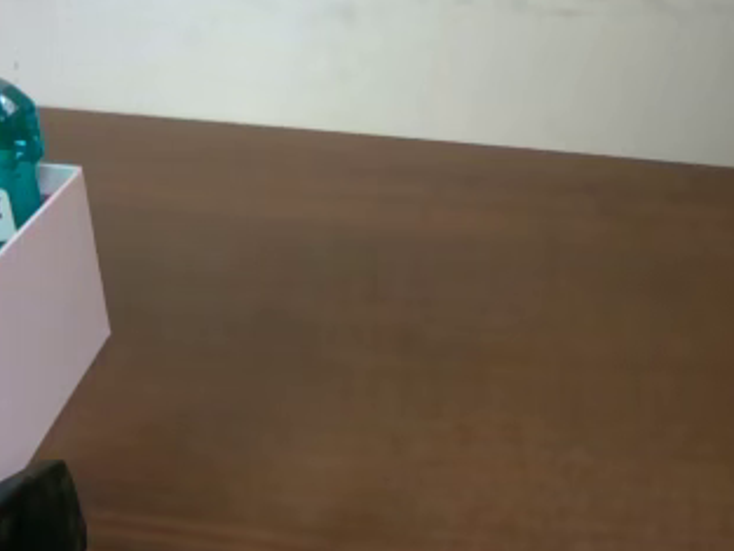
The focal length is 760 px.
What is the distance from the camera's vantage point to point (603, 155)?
608 millimetres

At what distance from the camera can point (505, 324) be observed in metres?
0.412

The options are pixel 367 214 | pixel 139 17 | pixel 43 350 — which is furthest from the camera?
pixel 139 17

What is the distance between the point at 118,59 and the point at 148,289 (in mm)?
271

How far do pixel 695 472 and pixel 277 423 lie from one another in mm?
185

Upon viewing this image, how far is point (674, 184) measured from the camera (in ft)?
1.872

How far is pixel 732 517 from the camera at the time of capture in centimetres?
30.7

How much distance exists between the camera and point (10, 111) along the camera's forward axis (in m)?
0.309

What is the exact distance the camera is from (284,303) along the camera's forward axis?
423 millimetres

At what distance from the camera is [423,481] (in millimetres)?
321

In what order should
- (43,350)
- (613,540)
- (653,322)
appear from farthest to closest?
(653,322) > (43,350) > (613,540)

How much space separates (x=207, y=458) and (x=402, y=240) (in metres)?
0.201

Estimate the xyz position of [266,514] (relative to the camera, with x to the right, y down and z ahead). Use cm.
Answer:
(-3.8, 9.2, 30.7)

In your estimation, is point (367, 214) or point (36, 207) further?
point (367, 214)

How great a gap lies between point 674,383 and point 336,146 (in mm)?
326

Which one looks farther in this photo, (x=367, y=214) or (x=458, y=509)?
(x=367, y=214)

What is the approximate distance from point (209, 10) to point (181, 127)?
9.5cm

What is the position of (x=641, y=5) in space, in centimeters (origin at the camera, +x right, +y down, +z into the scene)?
(20.6, -20.2, 54.0)

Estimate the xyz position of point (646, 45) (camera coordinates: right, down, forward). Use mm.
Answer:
(214, -176, 555)

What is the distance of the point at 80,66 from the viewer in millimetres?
625

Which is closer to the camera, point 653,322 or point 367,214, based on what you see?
point 653,322

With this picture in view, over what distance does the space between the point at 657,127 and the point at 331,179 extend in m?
0.268

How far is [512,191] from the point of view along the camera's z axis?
547 millimetres
